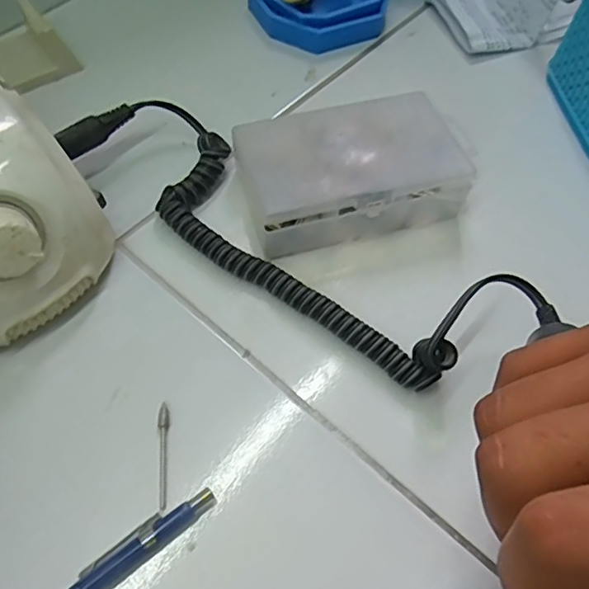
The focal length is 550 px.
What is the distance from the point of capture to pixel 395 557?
0.753ft

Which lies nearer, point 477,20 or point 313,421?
point 313,421

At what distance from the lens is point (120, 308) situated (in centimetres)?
27.9

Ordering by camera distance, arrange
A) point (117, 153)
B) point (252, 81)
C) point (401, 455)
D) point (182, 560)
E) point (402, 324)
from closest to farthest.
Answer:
point (182, 560) < point (401, 455) < point (402, 324) < point (117, 153) < point (252, 81)

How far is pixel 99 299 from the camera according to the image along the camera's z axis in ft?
0.917

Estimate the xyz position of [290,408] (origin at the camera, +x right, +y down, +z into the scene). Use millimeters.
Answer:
(-2, 53, 258)

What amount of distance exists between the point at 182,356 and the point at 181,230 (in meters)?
0.069

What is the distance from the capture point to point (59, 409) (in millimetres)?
251

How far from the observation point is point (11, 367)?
255mm

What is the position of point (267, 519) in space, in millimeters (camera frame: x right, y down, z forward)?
(-11, 96, 234)

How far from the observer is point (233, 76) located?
48.6cm

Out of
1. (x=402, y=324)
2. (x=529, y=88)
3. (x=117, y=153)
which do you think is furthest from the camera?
(x=529, y=88)

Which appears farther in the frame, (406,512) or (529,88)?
(529,88)

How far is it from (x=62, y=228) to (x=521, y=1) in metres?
0.346

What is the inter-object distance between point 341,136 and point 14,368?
0.656ft

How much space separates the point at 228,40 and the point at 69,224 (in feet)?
0.968

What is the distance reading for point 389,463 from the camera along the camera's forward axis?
247 mm

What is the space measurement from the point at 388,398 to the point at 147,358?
11.7cm

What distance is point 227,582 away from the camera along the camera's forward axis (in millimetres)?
221

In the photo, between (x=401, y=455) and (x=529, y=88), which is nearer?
(x=401, y=455)

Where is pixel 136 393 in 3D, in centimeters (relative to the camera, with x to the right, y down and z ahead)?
(-7.4, 4.7, 25.7)

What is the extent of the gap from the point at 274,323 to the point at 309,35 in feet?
0.697

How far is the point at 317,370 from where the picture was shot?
266mm
